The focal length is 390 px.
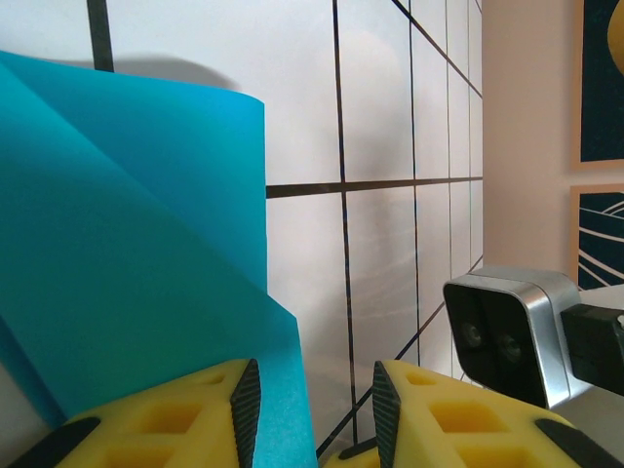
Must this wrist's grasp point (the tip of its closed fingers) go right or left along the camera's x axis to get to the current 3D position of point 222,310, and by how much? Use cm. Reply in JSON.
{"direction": "left", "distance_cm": 2.2}

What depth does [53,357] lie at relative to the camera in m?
0.065

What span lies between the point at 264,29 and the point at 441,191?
227 mm

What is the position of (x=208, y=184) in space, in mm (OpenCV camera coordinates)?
(-25, -12, 93)

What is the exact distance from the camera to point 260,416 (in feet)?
0.340

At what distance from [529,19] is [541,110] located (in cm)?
11.8

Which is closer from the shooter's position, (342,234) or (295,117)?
(295,117)

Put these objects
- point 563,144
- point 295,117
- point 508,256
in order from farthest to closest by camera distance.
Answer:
point 508,256 > point 563,144 > point 295,117

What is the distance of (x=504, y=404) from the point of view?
2.69 inches

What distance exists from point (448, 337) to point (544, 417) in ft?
0.954

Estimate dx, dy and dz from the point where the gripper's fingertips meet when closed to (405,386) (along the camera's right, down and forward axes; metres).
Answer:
(0.017, -0.005, -0.019)

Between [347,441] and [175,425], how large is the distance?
11.9 cm

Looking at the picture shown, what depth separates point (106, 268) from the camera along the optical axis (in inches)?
2.81

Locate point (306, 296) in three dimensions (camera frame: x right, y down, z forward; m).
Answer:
(-0.001, 0.022, 0.139)

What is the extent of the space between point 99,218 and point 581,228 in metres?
0.588

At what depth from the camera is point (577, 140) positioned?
0.491 meters

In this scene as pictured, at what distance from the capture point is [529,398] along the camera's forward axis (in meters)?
0.117

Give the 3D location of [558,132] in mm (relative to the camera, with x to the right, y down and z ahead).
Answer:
(324, -136, 498)

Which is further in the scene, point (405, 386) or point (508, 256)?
point (508, 256)

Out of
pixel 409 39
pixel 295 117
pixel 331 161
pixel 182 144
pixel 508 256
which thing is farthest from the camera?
pixel 508 256

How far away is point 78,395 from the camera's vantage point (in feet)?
0.222

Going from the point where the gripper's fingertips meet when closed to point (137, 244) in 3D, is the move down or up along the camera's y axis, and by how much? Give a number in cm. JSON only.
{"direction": "up", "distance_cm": 3.3}

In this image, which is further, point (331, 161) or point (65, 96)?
point (331, 161)

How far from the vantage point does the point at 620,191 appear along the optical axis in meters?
0.482

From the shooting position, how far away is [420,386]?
2.95 inches

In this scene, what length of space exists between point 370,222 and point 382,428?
0.375 ft

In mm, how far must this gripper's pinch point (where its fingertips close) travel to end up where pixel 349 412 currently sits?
89
